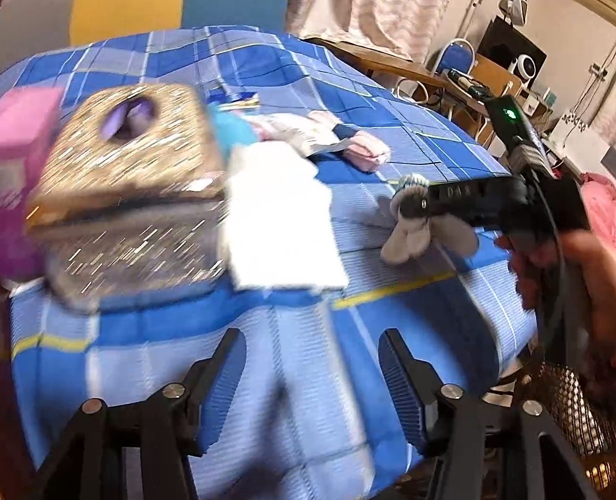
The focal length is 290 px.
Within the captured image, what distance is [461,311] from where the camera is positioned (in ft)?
0.826

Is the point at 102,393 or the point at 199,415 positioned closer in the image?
the point at 199,415

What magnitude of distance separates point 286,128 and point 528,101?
221.9cm

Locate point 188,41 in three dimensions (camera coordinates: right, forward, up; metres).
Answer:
(-0.328, 0.604, 0.576)

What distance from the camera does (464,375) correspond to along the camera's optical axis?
8.29 inches

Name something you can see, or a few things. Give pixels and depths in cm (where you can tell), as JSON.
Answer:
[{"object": "pink carton", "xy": [9, 171]}, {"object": "sock", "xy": [405, 233], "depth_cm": 26.0}]

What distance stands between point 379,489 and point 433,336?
5.33 inches

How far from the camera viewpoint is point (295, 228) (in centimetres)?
23.5

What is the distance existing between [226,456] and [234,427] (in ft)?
0.061

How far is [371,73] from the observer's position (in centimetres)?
90.2

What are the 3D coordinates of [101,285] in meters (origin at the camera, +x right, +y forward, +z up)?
(-0.127, 0.147, -0.021)

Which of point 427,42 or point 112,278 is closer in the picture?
point 112,278

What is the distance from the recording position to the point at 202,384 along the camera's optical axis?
0.260 ft

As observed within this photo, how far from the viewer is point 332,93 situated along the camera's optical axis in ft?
1.644

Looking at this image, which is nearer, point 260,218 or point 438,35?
point 260,218

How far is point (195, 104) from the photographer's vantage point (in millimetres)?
189

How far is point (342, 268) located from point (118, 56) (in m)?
0.744

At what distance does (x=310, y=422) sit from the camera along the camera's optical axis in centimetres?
16.2
